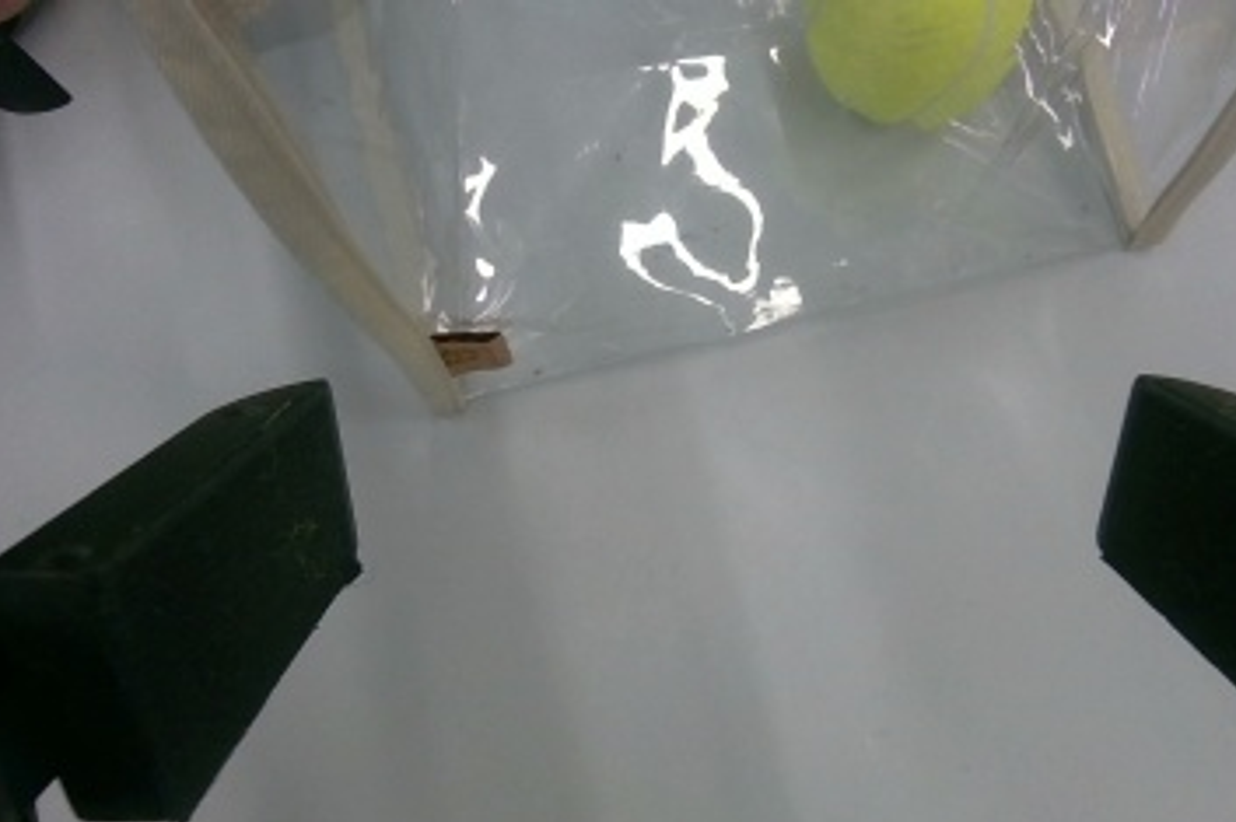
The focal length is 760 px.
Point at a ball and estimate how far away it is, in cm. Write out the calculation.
Pixel: (922, 50)
Edges: (814, 66), (1013, 66)
Size in the image = 1013 - 814 = 199 px
Real size ≈ 6.7 cm
Distance = focal length · real size / size in the image = 760 · 6.7 / 199 = 25.6 cm
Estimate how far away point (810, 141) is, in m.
0.262
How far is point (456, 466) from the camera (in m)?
0.241
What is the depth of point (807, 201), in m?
0.258
